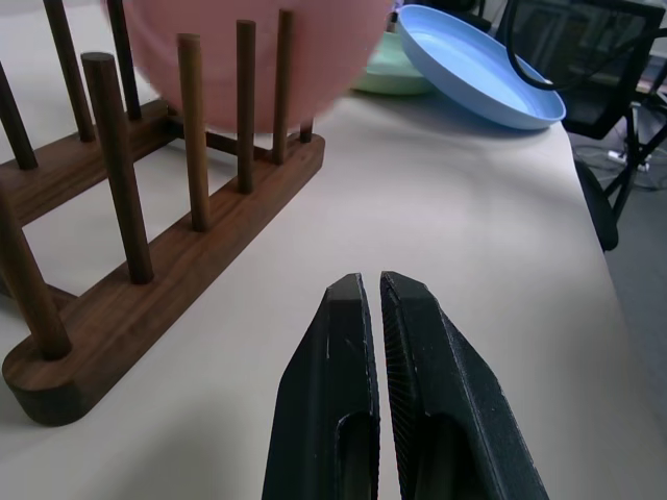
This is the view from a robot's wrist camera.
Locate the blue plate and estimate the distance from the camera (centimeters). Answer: (479, 68), 47.6 centimeters
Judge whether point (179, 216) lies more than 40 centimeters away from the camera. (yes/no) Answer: No.
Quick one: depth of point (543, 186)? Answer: It's about 31.0 centimeters away.
